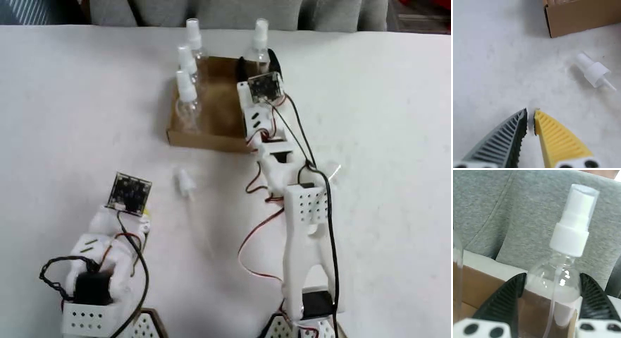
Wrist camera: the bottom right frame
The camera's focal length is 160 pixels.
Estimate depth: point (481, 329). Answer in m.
0.07 meters, roughly.
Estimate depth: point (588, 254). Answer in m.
0.25 meters, roughly.
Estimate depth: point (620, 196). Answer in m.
0.20 meters, roughly.
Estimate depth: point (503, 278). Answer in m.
0.27 meters, roughly.
